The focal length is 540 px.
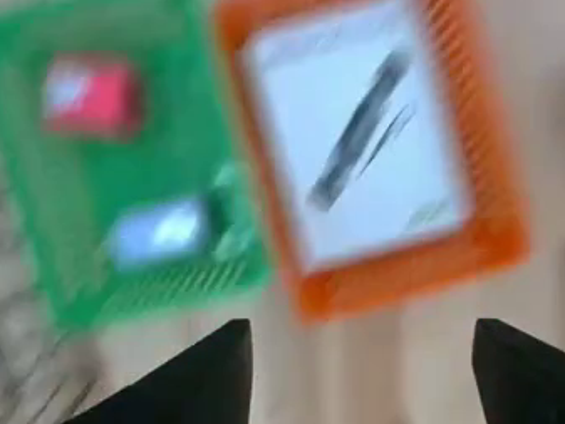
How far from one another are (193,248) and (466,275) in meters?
0.137

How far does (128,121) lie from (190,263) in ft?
0.274

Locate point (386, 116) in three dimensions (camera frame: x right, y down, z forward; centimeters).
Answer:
(5.0, -4.6, 26.3)

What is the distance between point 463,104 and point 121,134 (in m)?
0.181

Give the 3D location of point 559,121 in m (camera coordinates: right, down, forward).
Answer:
(0.152, -0.050, 0.292)

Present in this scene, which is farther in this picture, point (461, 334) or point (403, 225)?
point (461, 334)

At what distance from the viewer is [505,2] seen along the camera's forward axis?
29.1 centimetres

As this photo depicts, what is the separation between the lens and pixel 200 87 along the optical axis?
308 millimetres

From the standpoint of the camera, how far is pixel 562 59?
0.951ft

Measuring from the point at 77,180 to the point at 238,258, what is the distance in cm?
11.4

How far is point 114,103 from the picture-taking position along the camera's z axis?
0.287 metres

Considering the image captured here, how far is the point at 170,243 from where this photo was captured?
282mm

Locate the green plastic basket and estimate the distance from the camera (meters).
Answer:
(106, 143), 0.320 meters

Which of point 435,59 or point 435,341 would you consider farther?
point 435,341

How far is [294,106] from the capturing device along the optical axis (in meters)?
0.268

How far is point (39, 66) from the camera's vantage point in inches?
11.78

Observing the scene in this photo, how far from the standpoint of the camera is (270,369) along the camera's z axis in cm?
32.3

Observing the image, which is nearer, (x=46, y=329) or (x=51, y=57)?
(x=51, y=57)
